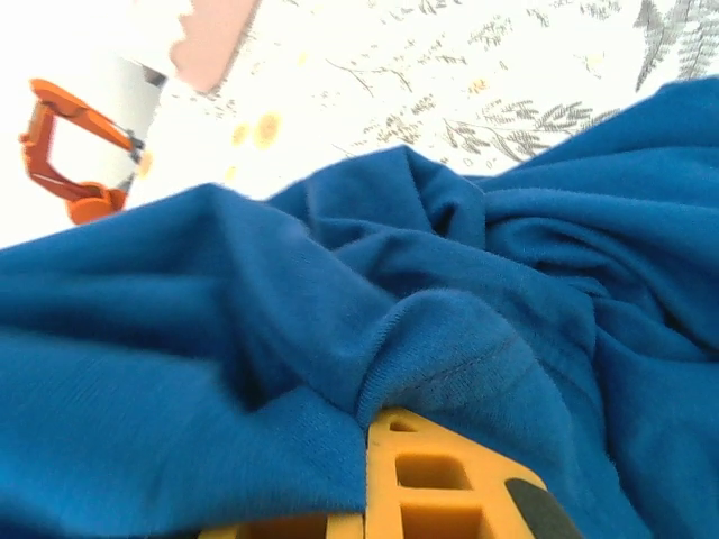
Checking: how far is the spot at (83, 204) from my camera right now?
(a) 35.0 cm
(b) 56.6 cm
b
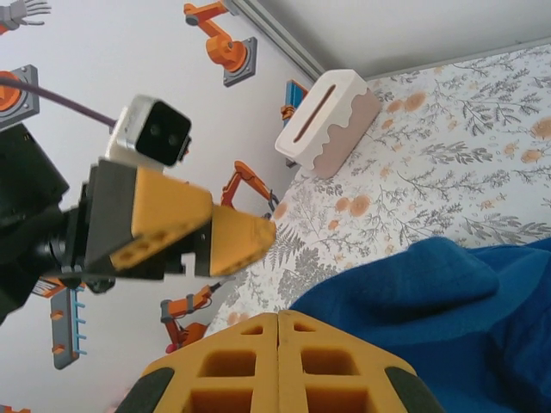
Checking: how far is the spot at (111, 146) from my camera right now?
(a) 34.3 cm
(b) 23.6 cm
b
